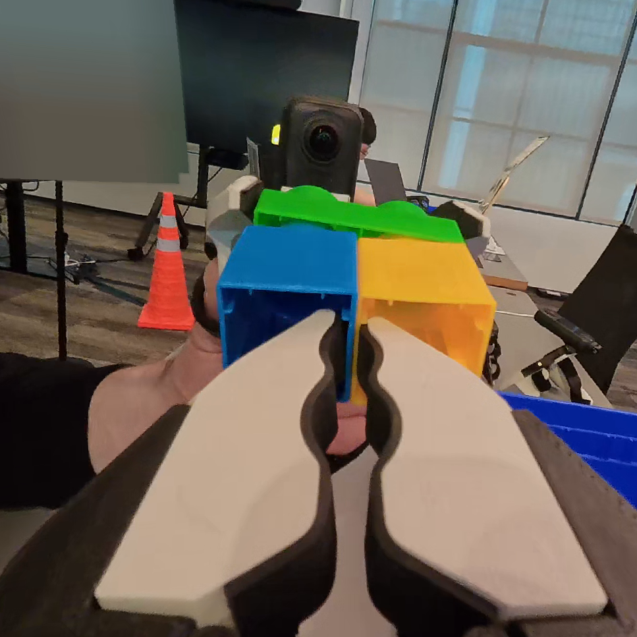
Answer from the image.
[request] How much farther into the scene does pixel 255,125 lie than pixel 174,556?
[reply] 391.8 centimetres.
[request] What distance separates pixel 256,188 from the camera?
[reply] 17.3 centimetres.
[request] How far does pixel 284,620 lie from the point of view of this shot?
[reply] 7.0 centimetres.
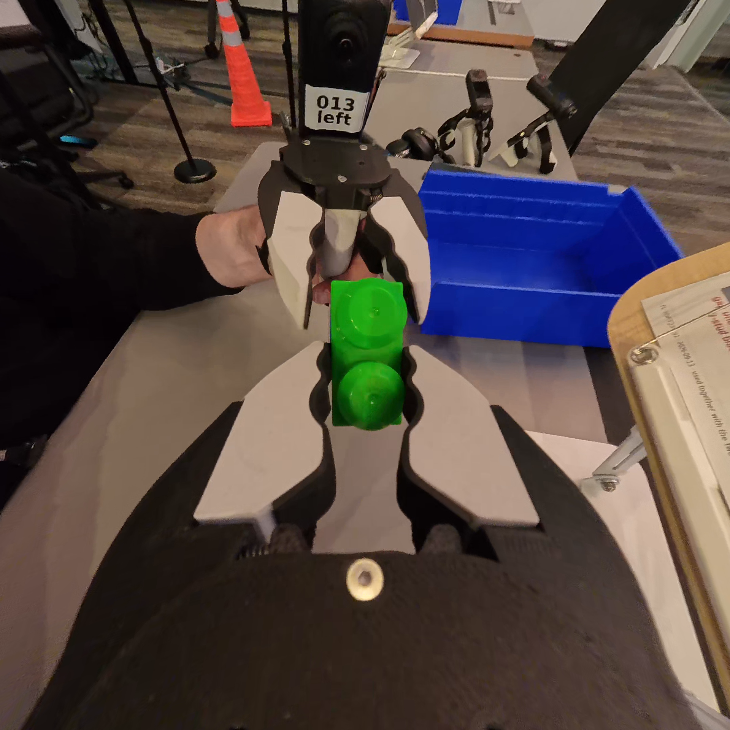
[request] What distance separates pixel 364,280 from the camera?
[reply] 11.6 centimetres.
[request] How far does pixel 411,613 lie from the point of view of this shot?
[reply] 4.7 centimetres.
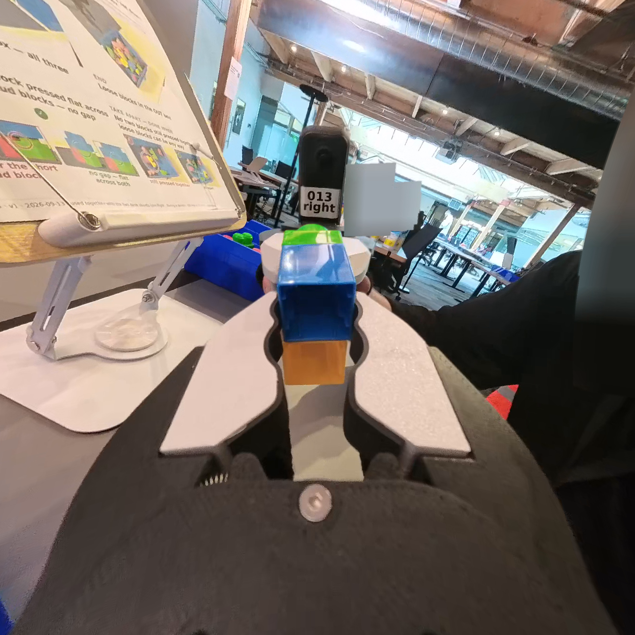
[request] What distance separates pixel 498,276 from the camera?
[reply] 379.9 centimetres.
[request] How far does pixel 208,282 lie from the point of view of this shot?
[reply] 53.1 centimetres.
